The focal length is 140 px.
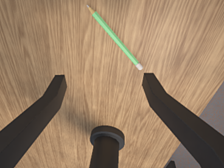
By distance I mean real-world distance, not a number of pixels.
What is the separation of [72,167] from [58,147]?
12.5 centimetres

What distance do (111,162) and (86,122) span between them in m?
0.104

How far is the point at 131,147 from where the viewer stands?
407mm

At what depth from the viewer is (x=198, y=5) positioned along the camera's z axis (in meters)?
0.182

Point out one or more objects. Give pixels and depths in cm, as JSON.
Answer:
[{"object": "pencil", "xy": [115, 37], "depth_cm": 20.9}]

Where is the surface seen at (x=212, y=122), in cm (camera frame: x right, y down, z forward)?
(100.2, 37.1, 150.6)

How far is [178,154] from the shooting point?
1.926 meters

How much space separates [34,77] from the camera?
282mm

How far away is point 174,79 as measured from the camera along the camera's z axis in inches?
10.09

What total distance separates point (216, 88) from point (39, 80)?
341 mm

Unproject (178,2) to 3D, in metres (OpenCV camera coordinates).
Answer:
(0.087, -0.109, 0.182)

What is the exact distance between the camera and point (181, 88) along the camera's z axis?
10.59 inches

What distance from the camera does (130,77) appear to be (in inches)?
10.34

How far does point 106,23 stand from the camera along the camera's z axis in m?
0.200
